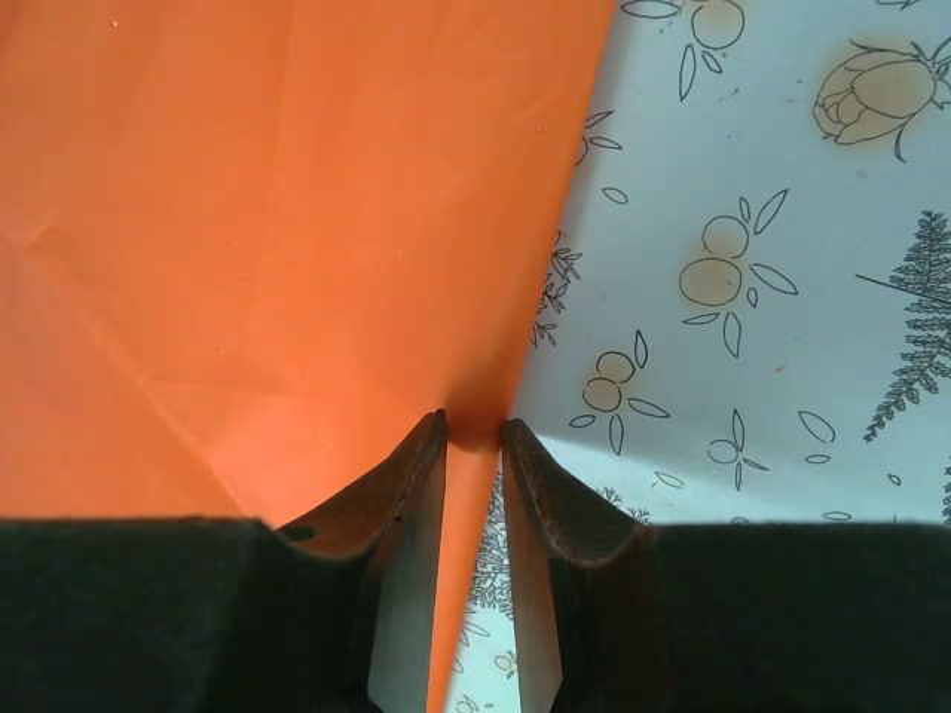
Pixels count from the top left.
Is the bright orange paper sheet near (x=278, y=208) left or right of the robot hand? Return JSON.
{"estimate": "left"}
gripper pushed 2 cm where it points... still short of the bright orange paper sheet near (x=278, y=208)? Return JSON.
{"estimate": true}
